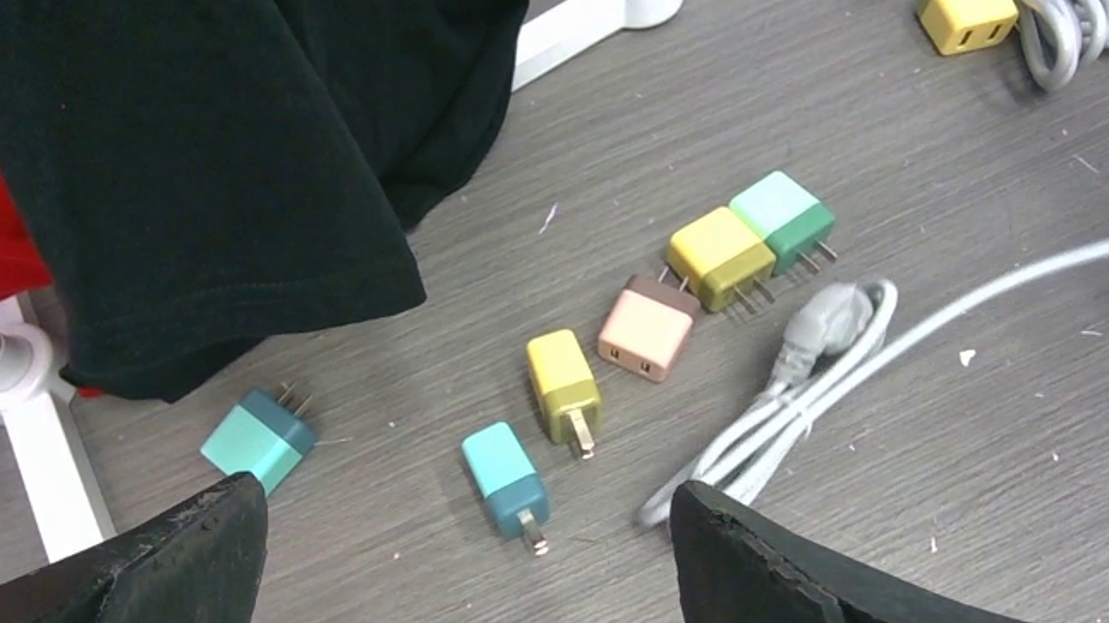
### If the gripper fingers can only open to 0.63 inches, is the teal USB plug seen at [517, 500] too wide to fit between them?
Yes.

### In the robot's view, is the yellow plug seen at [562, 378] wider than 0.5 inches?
Yes.

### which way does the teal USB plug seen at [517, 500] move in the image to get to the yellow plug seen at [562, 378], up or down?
Up.

